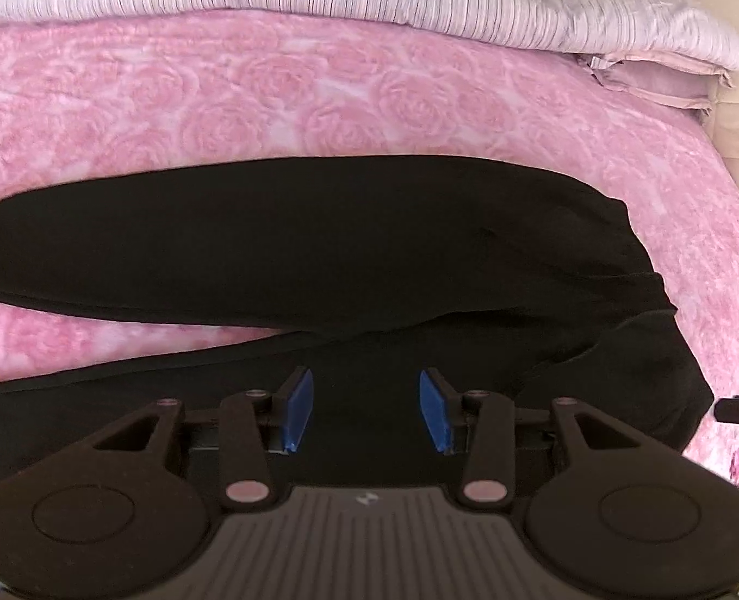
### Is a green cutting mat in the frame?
no

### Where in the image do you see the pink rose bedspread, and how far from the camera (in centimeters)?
(320, 99), 50.2cm

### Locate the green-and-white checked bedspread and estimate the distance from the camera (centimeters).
not in the image

